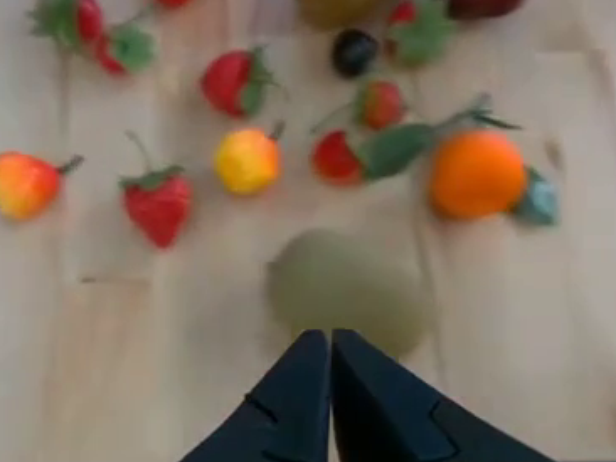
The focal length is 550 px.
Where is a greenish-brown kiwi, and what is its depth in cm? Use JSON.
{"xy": [352, 294], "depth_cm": 22.0}
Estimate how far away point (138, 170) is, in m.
0.279
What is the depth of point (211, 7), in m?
0.316
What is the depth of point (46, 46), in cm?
30.2
